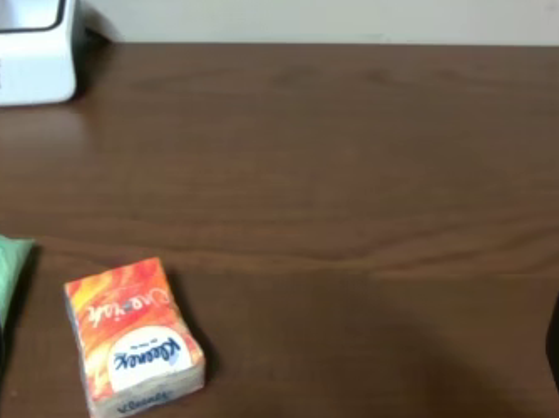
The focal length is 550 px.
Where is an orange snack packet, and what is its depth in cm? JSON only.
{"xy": [141, 353], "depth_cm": 24.2}
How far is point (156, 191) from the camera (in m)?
0.39
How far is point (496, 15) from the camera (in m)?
0.57
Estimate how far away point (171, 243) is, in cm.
34.3
